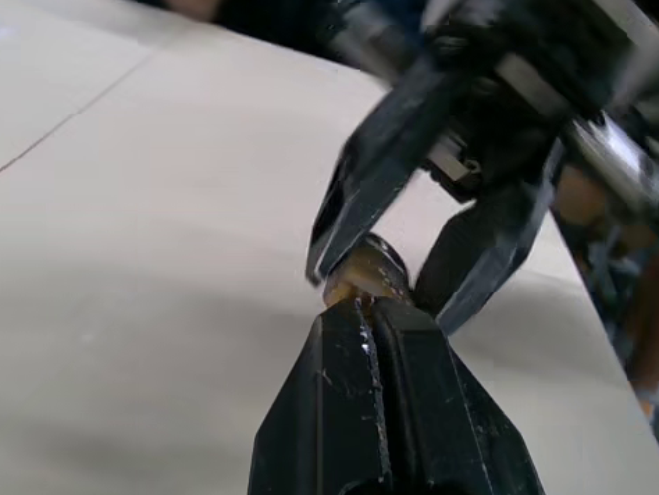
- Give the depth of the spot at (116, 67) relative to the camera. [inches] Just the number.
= 17.1
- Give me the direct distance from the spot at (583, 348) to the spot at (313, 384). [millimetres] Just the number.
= 287
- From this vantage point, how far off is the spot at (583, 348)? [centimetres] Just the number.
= 31.0
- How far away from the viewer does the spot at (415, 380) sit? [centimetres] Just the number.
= 6.7
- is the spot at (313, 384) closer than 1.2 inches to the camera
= No
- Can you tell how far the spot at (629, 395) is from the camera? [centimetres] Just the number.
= 28.7
